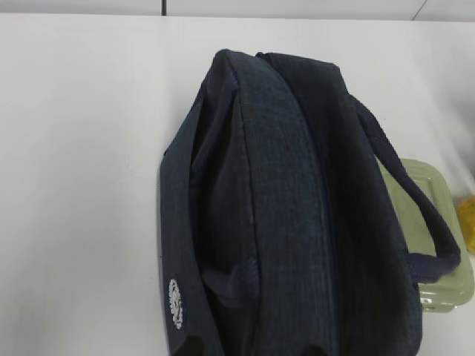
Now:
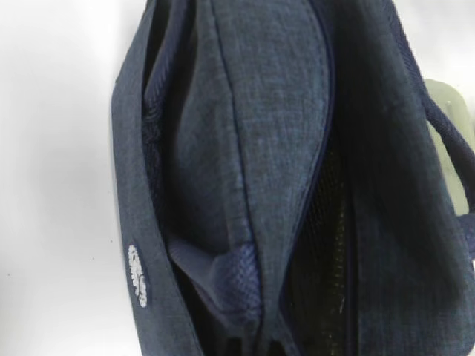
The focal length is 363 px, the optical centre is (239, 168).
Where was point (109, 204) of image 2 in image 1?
[149, 242]
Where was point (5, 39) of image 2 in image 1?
[87, 109]
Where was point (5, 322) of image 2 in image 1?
[50, 336]
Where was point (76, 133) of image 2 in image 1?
[130, 183]
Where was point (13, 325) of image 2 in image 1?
[57, 339]
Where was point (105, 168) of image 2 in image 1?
[149, 212]
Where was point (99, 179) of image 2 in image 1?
[144, 221]
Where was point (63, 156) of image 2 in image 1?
[118, 200]
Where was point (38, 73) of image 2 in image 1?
[109, 135]
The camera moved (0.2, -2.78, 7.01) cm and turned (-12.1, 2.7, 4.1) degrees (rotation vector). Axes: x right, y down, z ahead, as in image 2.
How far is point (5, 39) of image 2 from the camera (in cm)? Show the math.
In image 1: (87, 109)
Lens distortion: small
Without the rotation = (87, 109) rotated by (12.1, -2.7, -4.1) degrees = (50, 37)
Parallax in x = 50 - 5 = 45 px
Pixels from centre = 50 - 239 = -189 px
Depth = (focal length × move right - pixels from centre × move ahead) / parallax = (363 × 0.2 - (-189) × 7.01) / 45 = (72.6 - (-1324.89)) / 45 = 1397.49 / 45 = 31.1 cm
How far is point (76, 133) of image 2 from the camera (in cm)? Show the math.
In image 1: (130, 183)
Lens distortion: small
Without the rotation = (130, 183) rotated by (12.1, -2.7, -4.1) degrees = (108, 114)
Parallax in x = 108 - 76 = 32 px
Pixels from centre = 108 - 239 = -131 px
Depth = (focal length × move right - pixels from centre × move ahead) / parallax = (363 × 0.2 - (-131) × 7.01) / 32 = (72.6 - (-918.31)) / 32 = 990.91 / 32 = 31.0 cm
